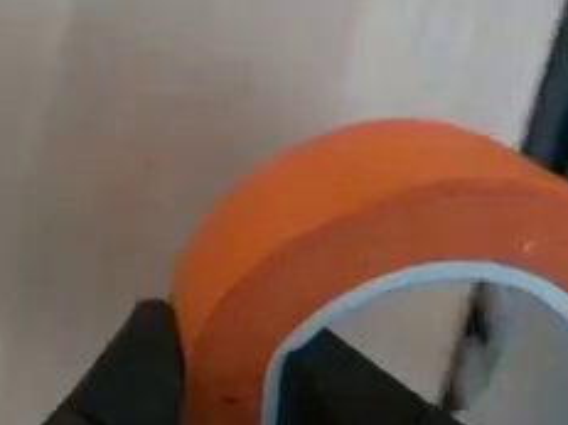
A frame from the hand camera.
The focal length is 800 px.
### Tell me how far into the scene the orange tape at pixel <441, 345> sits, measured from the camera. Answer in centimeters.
It's 15.4 centimeters away.

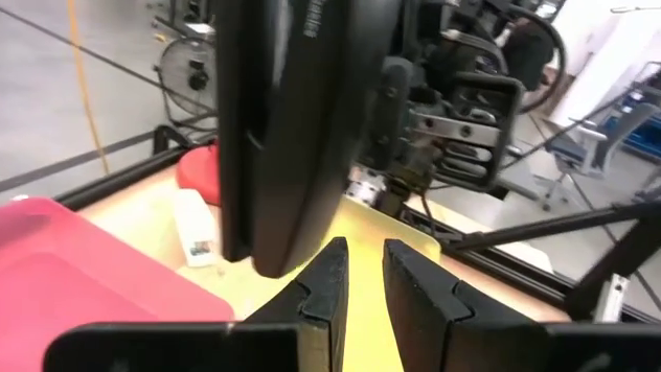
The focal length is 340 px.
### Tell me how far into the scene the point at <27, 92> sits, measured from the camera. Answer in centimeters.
It's 220.5 centimeters away.

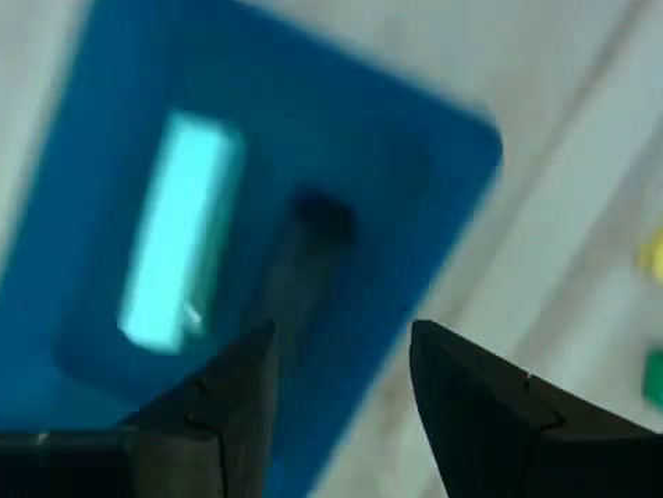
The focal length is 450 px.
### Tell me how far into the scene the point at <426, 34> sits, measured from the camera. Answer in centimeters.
It's 24.4 centimeters away.

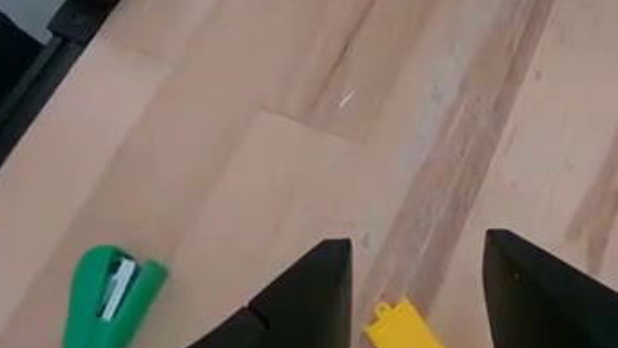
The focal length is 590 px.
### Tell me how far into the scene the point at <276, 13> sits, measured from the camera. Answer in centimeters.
It's 25.7 centimeters away.

